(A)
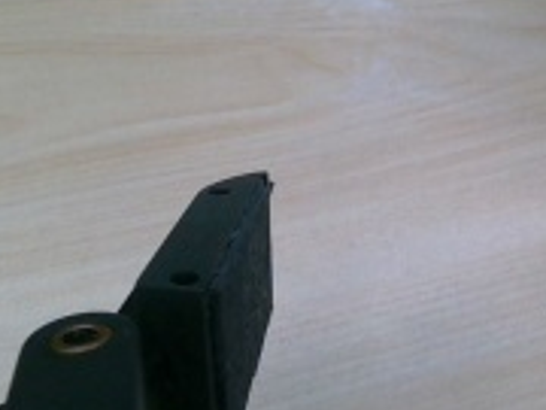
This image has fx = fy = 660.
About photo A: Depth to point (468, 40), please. 22.3cm.
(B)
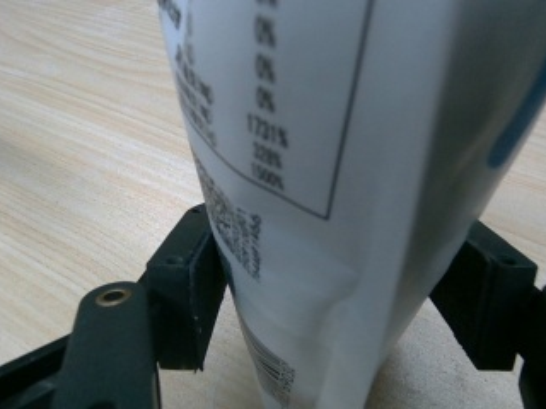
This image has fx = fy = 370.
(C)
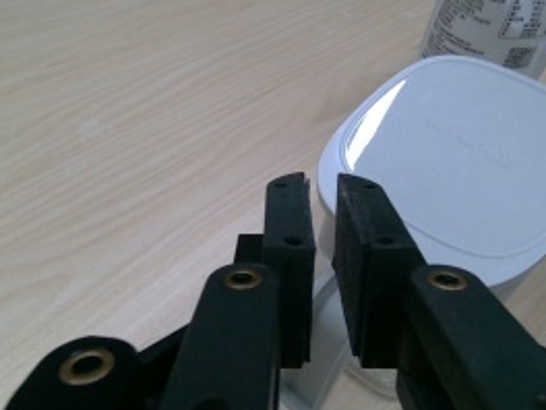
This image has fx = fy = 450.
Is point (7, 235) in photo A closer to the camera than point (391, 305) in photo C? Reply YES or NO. NO.
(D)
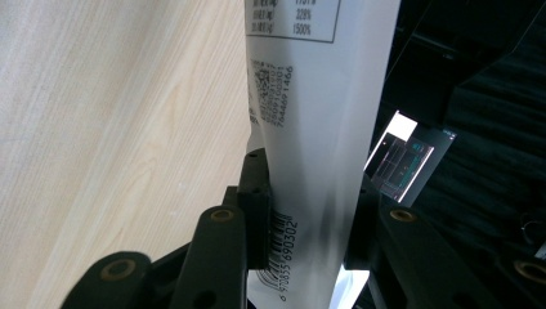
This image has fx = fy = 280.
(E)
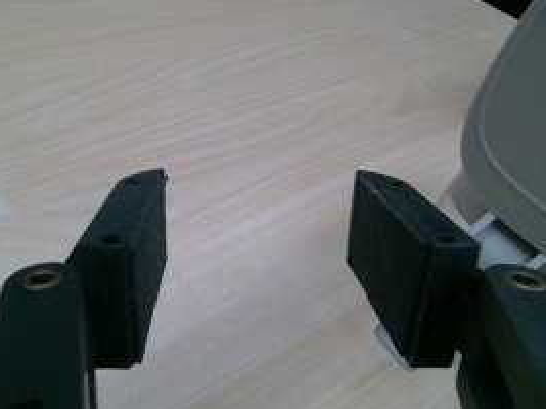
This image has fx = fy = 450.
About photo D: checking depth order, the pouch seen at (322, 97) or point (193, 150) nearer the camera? The pouch seen at (322, 97).
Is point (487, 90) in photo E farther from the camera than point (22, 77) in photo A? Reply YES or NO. NO.
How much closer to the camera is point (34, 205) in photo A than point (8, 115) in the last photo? 9.0cm.
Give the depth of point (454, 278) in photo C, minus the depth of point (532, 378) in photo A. -7.4cm.
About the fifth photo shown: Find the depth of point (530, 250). 15.2cm.
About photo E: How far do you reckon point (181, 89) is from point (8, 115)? 11.7cm.
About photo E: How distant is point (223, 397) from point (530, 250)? 12.8cm.
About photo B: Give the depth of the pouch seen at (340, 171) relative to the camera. 3.9cm.
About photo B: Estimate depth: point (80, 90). 21.4cm.
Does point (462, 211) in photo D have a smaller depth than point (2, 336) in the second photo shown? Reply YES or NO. NO.
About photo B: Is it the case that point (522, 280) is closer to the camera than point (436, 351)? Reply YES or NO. YES.
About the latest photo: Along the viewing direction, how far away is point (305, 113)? 33.4cm.
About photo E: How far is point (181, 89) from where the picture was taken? 32.2cm.
